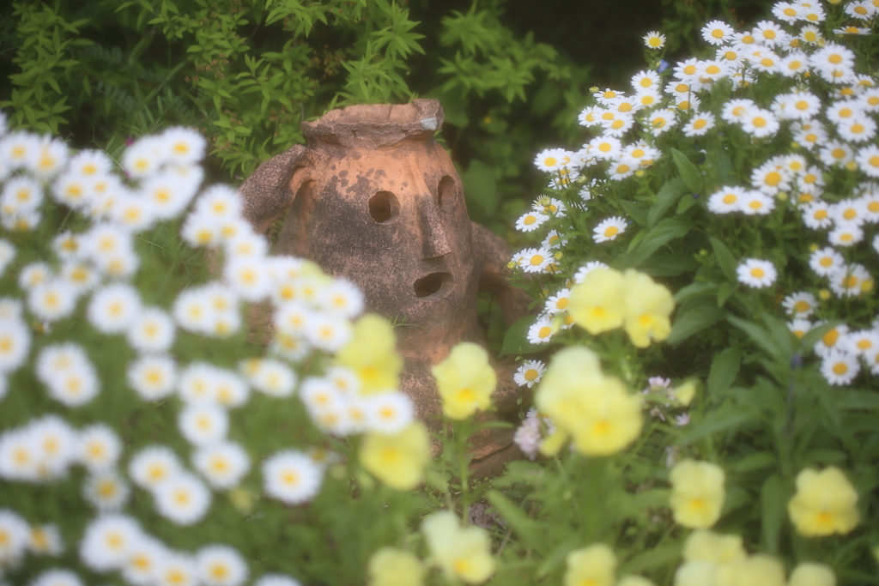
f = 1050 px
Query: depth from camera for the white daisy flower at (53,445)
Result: Roughly 56.8 centimetres
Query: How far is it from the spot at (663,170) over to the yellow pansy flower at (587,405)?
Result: Roughly 33.3 centimetres
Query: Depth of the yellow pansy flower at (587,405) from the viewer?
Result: Roughly 58.4 centimetres
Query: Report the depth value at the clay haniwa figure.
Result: Roughly 92.1 centimetres
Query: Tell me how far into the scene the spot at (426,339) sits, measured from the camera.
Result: Roughly 95.2 centimetres
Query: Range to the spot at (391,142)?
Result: Roughly 92.8 centimetres
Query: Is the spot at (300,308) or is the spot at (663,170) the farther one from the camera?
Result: The spot at (663,170)
